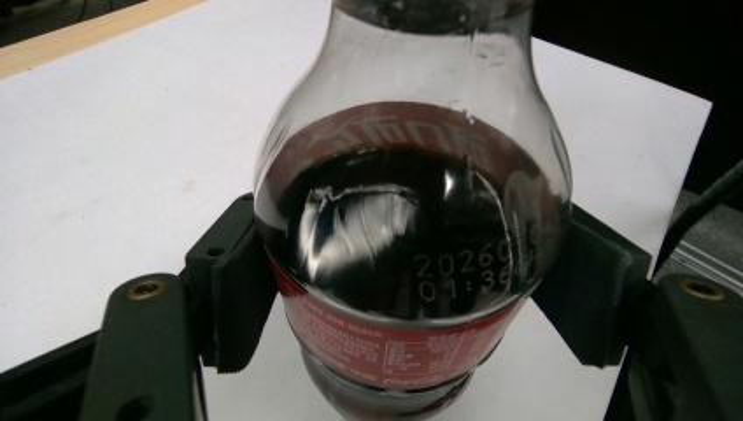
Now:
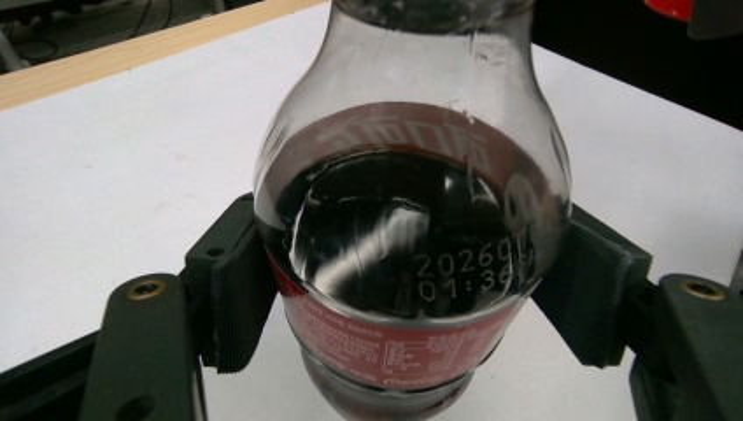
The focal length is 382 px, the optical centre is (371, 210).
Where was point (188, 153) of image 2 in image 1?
[95, 156]
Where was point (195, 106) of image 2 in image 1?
[105, 104]
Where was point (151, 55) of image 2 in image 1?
[60, 52]
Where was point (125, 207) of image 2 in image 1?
[19, 221]
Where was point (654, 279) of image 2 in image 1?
hidden
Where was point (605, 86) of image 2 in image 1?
[544, 53]
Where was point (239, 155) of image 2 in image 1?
[152, 153]
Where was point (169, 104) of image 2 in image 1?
[75, 104]
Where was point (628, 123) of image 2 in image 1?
[566, 88]
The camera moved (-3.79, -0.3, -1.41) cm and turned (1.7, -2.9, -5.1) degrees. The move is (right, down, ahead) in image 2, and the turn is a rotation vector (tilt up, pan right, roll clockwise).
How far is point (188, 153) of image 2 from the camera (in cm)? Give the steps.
Same point in image 1: (95, 156)
Lens distortion: small
With the camera's turn undone = (95, 156) rotated by (-1.7, 2.9, 5.1) degrees = (130, 147)
Parallax in x = 130 - 188 = -58 px
Pixels from centre = 130 - 371 = -241 px
Depth = (focal length × move right - pixels from centre × move ahead) / parallax = (382 × (-3.79) - (-241) × (-1.41)) / (-58) = (-1447.78 - 339.81) / (-58) = -1787.59 / (-58) = 30.8 cm
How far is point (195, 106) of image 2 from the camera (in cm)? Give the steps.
Same point in image 1: (105, 104)
Lens distortion: small
With the camera's turn undone = (105, 104) rotated by (-1.7, 2.9, 5.1) degrees = (144, 98)
Parallax in x = 144 - 195 = -51 px
Pixels from centre = 144 - 371 = -227 px
Depth = (focal length × move right - pixels from centre × move ahead) / parallax = (382 × (-3.79) - (-227) × (-1.41)) / (-51) = (-1447.78 - 320.07) / (-51) = -1767.85 / (-51) = 34.7 cm
